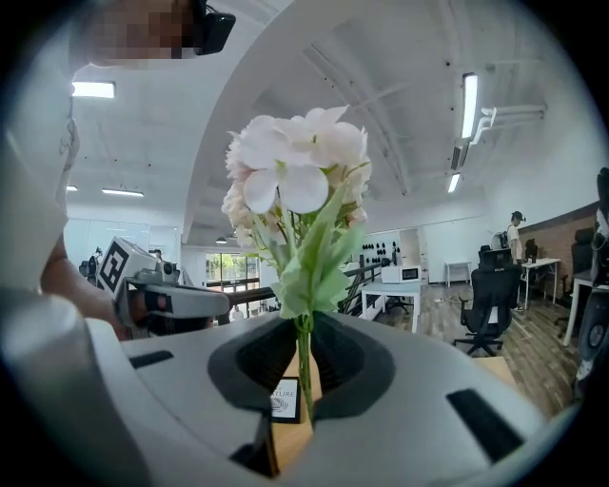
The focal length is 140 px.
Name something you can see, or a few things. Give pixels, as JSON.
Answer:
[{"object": "blooms", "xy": [295, 181]}, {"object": "card", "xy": [283, 399]}]

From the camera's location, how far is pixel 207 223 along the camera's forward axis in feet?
20.57

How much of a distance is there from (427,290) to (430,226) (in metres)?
2.18

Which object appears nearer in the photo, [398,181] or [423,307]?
[423,307]

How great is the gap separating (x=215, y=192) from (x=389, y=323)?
5.62 meters

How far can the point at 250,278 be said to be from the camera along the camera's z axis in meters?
8.45

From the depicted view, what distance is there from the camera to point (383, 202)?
5258mm

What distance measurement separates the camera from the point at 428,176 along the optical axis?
324.1 centimetres

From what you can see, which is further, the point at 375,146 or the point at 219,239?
the point at 219,239

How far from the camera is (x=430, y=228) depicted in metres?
3.98

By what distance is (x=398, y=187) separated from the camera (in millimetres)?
4250

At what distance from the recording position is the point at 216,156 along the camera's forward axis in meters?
1.02

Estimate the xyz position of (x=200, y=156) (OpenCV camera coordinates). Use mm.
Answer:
(-895, -741, 971)

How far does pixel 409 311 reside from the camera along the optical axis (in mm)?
2287

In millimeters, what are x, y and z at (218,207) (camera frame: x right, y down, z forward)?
(-3373, -1356, 5091)

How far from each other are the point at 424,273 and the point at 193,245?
9753 mm

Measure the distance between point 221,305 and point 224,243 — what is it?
7194 mm

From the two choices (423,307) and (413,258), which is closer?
(423,307)
